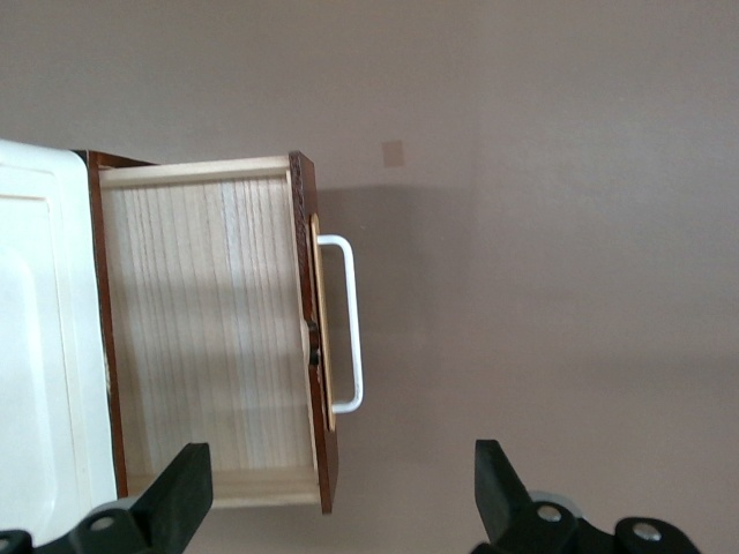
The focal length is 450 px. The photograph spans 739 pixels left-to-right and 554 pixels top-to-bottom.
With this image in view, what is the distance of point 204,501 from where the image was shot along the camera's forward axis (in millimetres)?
140

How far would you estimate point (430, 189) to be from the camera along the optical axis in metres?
0.523

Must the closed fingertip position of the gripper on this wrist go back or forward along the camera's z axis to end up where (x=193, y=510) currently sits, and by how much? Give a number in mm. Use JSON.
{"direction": "back", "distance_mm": 33}

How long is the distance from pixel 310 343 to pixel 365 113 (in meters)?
0.282

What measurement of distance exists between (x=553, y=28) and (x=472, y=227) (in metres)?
0.230

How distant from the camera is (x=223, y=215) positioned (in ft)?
1.334

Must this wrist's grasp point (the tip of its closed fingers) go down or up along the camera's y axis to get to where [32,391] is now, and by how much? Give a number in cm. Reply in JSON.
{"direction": "down", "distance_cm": 2.3}

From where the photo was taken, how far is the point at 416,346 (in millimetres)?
555

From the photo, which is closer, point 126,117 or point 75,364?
point 75,364

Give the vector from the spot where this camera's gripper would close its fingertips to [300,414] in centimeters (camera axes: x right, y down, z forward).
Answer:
(-5.8, 7.5, 27.0)

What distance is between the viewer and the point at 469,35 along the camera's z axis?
1.616ft

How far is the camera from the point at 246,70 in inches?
20.55

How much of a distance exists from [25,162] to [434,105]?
1.271 feet

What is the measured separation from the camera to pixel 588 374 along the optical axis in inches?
21.25

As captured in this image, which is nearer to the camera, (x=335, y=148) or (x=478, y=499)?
(x=478, y=499)

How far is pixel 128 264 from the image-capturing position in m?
0.419

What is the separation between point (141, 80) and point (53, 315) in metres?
0.344

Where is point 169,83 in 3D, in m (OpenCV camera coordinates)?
(-0.244, -0.239, 0.533)

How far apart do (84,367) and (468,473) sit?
453mm

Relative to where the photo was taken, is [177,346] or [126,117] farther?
[126,117]

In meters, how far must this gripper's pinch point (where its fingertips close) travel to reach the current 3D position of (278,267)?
0.268

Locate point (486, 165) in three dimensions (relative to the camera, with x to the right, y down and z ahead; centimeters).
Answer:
(13.1, -13.5, 51.3)

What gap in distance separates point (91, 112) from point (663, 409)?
78.6cm

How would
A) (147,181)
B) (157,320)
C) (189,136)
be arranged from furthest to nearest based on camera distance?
(189,136)
(157,320)
(147,181)

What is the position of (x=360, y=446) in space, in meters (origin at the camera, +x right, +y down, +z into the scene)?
(-0.016, 0.213, 0.584)

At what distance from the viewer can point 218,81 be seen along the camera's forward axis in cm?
52.7

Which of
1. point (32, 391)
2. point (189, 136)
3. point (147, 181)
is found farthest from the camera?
point (189, 136)
